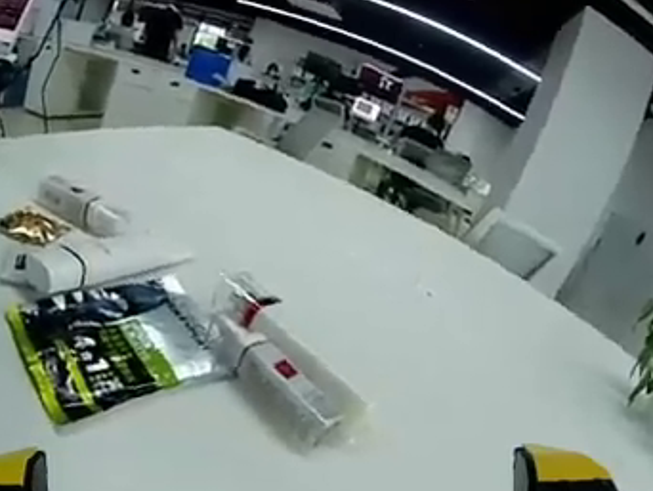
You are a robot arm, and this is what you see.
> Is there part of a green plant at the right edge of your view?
Yes, there is.
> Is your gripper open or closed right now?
My gripper is open, with its two yellow and black fingers wide apart.
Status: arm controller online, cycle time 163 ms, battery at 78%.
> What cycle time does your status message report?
The status message reports a cycle time of 163 ms.
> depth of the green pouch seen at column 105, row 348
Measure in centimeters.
24
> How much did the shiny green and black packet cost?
I can't tell what the packet cost from the photo.
